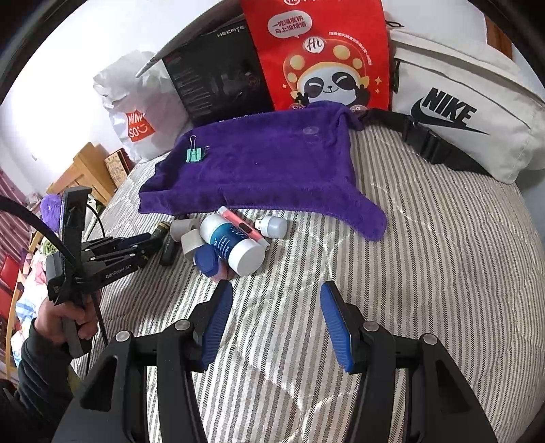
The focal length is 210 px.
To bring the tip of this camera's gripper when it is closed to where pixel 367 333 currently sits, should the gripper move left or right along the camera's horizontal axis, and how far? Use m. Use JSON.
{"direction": "right", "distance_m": 0.035}

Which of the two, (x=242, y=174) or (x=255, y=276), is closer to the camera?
(x=255, y=276)

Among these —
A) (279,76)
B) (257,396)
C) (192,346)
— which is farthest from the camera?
(279,76)

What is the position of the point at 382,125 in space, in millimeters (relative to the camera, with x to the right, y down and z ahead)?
(194, -195, 313)

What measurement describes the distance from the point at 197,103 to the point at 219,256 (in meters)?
0.390

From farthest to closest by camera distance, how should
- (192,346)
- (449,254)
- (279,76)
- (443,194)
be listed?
(279,76) → (443,194) → (449,254) → (192,346)

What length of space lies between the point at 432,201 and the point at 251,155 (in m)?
0.281

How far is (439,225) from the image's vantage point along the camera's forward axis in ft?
0.603

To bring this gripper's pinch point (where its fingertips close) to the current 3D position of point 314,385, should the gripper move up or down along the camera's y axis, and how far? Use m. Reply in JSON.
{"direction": "down", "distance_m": 0.088}

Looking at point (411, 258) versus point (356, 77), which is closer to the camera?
point (411, 258)

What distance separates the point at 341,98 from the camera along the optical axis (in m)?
0.313

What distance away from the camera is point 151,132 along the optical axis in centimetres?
38.9

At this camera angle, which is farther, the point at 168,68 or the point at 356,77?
the point at 168,68

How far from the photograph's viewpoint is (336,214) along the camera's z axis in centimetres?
21.9

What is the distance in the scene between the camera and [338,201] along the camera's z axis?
8.12 inches

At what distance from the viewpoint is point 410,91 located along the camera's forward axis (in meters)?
0.240

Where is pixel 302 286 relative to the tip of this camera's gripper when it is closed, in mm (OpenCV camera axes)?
(23, 15, 61)

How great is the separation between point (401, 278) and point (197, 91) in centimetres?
49.8

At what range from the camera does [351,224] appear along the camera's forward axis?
208 millimetres

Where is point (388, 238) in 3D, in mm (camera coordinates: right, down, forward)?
(115, 7, 194)

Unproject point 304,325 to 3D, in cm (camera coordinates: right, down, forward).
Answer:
(2.4, 8.2, 16.8)

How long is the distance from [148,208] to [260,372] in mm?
315

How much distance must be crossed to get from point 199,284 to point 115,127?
0.516 meters

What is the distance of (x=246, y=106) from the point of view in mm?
386

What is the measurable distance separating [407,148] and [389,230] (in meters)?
0.172

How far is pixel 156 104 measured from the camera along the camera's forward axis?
35.0 centimetres

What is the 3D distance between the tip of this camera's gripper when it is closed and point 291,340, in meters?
0.067
